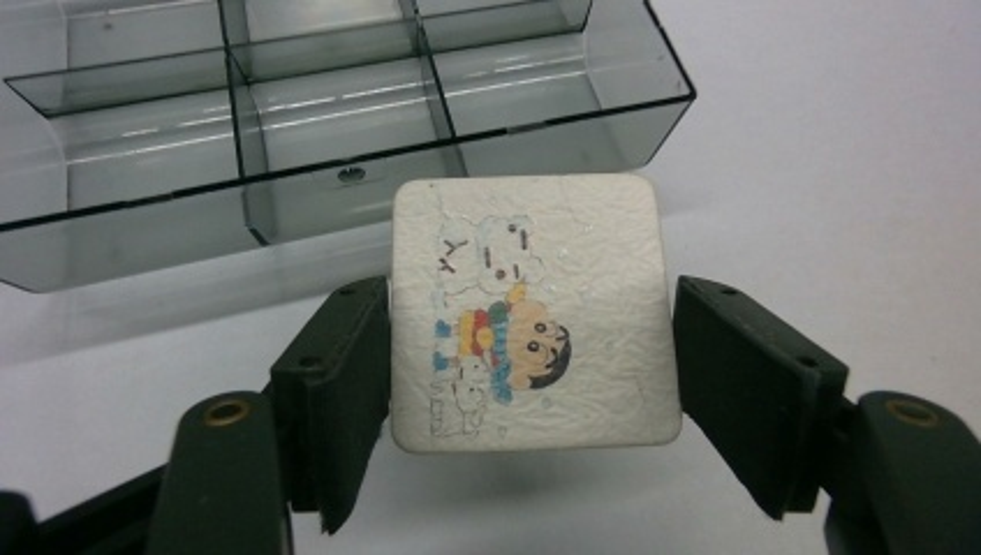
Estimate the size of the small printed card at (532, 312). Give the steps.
Real span ≈ 5.1 cm
Edges: (391, 317), (666, 309)
Span in the image = √((666 - 391)² + (317 - 309)²) = 275 px
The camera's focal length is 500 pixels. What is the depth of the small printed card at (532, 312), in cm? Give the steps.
Depth = focal length · real span / span in the image = 500 · 5.1 / 275 = 9.3 cm
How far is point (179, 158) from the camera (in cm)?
16.1
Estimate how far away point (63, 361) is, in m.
0.141
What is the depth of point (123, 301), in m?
0.148
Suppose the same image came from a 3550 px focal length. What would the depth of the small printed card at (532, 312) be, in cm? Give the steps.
Depth = focal length · real span / span in the image = 3550 · 5.1 / 275 = 65.8 cm
